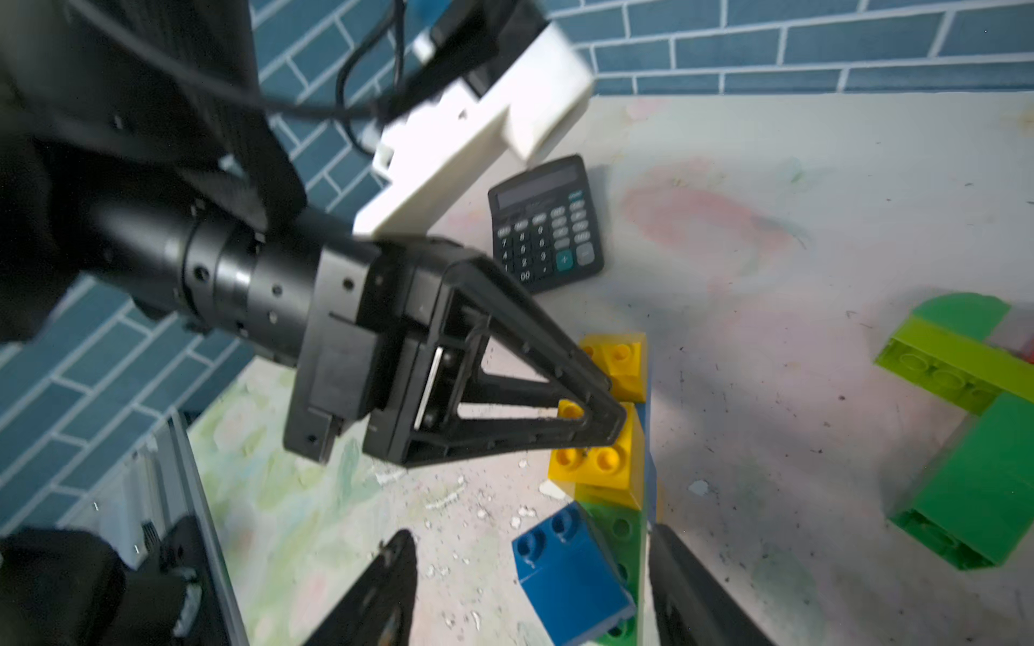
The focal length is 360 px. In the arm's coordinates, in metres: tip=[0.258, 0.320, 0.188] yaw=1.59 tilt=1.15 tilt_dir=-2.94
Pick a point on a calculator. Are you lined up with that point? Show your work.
Calculator: pixel (545, 223)
Going straight down, the gripper lands at: (580, 570)
Offset right in the image ≈ -0.035 m
Offset up in the image ≈ 0.322 m
Image right, in the arm's axes = (cos(yaw), sin(yaw)) = (cos(1.59), sin(1.59)) = (-0.019, 1.000)
Image up, in the arm's axes = (-sin(yaw), cos(yaw)) = (-1.000, -0.019)
Move = offset right × image right + offset up × image up = -0.035 × (-0.019, 1.000) + 0.322 × (-1.000, -0.019) = (-0.321, -0.041) m
New position = tip + move = (0.258, 0.320) + (-0.321, -0.041) = (-0.063, 0.279) m
Distance to move = √((-0.321)² + (-0.041)²) = 0.324 m
Lined up (within 0.02 m)? 0.324 ≥ 0.02, so no
